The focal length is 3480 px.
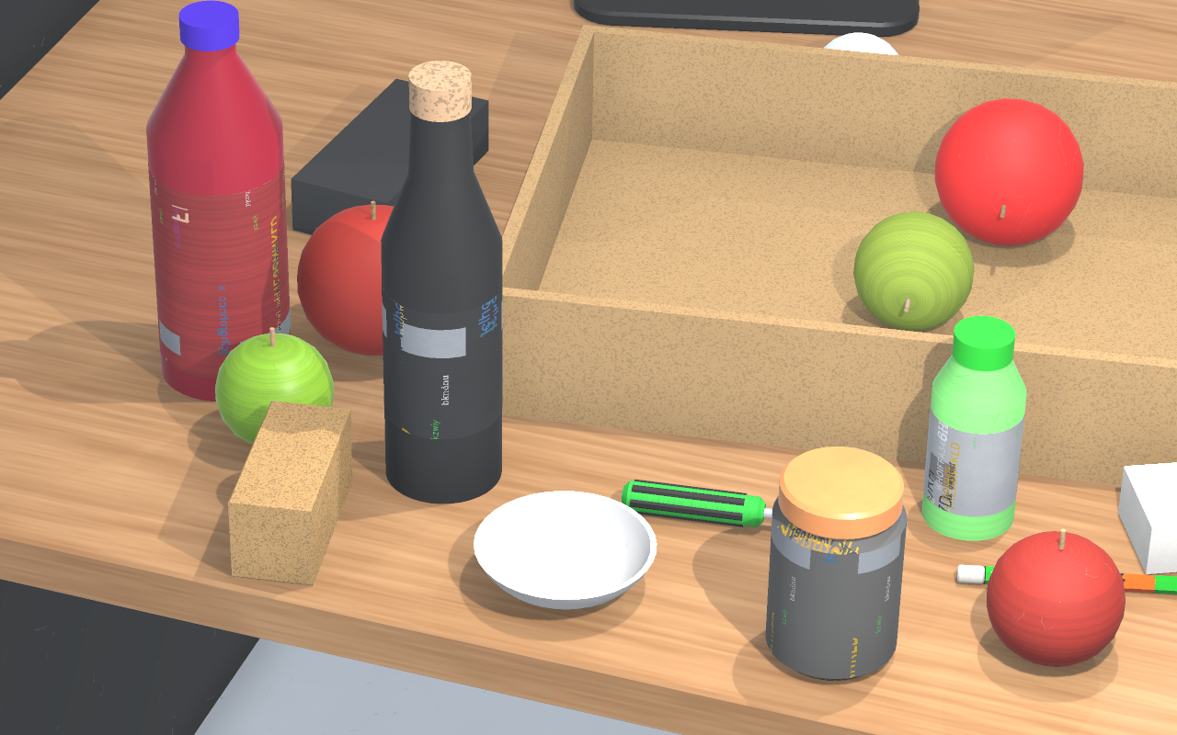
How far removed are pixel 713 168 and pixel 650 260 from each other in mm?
110

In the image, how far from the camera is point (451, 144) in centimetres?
166.8

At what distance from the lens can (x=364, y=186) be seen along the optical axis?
1.961 meters

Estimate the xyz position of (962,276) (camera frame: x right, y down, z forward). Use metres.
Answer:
(0.201, -0.049, 1.871)

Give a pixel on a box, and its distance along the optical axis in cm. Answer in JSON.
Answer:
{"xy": [291, 492], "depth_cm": 169.3}

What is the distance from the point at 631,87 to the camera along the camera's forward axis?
204.8 cm

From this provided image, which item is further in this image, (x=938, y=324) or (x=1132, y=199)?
(x=1132, y=199)

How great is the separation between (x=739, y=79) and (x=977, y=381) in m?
0.387

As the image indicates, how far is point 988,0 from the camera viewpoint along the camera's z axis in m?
2.235

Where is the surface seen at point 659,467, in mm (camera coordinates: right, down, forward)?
(37, 52, 1795)

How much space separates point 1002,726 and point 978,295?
1.223 feet

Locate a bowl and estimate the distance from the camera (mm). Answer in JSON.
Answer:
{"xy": [565, 548], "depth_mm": 1728}

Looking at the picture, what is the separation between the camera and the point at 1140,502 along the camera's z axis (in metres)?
1.725

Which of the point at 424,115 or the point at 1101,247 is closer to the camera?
the point at 424,115

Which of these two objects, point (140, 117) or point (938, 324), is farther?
point (140, 117)

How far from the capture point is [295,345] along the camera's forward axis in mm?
1785

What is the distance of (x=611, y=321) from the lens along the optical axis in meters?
1.788

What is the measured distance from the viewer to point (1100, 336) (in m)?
1.900

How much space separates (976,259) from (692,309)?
0.248 metres
